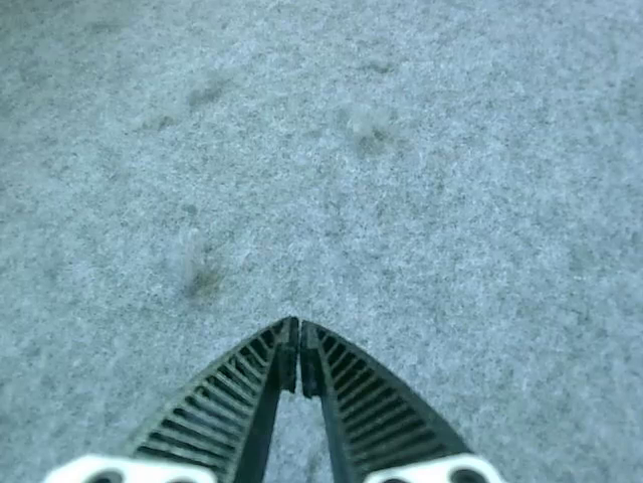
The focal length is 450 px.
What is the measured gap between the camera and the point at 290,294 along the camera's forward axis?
0.17 meters

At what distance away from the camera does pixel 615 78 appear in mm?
207

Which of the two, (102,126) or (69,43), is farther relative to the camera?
(69,43)

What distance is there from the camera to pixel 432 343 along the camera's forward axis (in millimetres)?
154

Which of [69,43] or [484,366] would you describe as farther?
[69,43]

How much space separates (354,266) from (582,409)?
8.7 centimetres

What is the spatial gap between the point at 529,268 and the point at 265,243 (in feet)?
0.33

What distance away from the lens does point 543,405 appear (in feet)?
0.46

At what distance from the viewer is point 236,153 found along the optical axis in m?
0.21

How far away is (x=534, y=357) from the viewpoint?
14.9cm

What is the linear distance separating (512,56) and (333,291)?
148 millimetres

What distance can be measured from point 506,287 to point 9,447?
17.9cm

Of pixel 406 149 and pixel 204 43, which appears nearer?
pixel 406 149

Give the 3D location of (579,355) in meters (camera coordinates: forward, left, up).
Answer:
(0.147, -0.080, -0.037)

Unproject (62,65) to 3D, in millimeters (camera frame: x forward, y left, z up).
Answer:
(254, 151, 98)

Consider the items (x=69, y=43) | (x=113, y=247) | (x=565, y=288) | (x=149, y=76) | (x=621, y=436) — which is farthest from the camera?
(x=69, y=43)

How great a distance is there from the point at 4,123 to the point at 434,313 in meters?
0.23

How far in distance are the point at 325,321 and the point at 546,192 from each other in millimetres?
101

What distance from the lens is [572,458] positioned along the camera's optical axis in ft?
0.44

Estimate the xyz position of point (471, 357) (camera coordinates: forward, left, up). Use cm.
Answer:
(15.1, -4.6, -3.8)

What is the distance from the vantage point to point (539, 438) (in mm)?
137

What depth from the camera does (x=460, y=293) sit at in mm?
163

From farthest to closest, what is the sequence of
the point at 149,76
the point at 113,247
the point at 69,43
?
the point at 69,43 > the point at 149,76 > the point at 113,247
